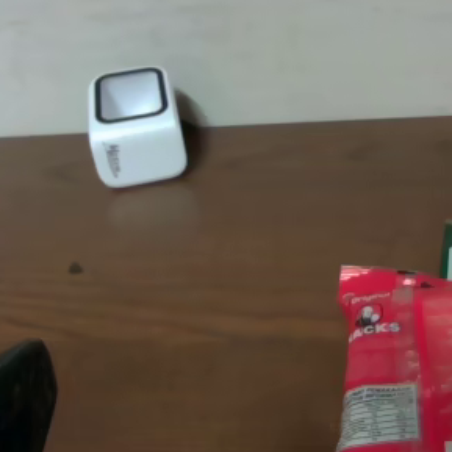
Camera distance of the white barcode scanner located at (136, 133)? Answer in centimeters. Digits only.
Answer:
47.9
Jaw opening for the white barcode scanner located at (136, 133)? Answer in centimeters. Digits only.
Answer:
8.5
